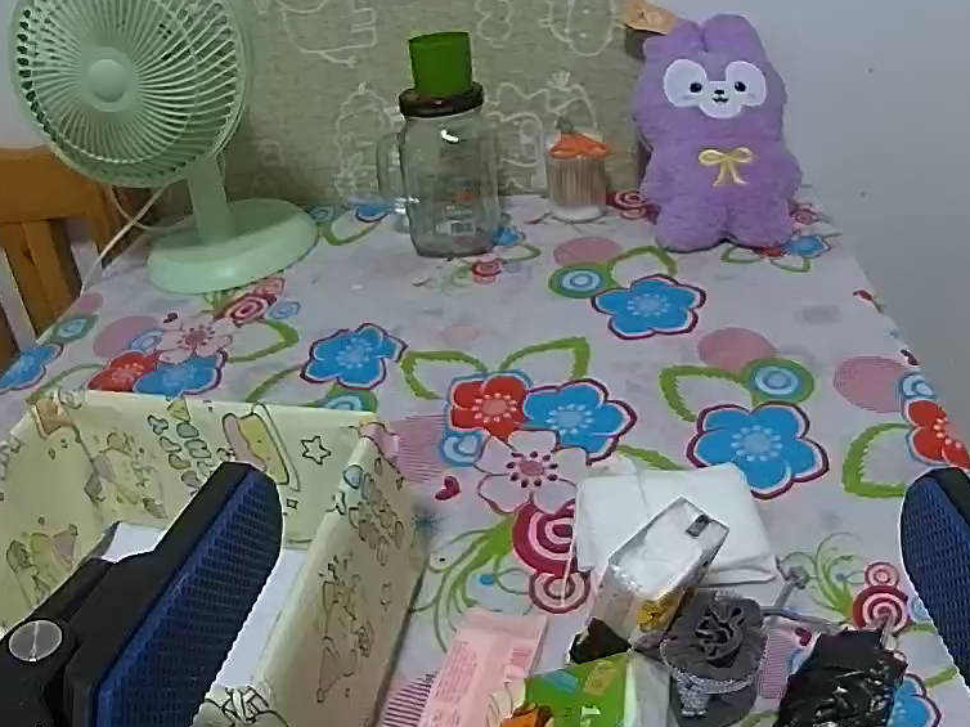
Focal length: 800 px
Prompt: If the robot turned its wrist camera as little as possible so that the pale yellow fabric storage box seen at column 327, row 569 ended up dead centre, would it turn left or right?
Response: left

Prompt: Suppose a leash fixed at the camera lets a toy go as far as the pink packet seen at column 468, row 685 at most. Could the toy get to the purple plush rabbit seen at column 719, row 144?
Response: no

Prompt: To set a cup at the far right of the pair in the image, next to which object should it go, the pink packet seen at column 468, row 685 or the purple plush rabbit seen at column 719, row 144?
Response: the purple plush rabbit

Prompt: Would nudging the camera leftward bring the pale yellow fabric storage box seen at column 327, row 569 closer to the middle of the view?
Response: yes

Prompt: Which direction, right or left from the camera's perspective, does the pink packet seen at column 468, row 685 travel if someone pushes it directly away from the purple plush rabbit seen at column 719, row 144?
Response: left

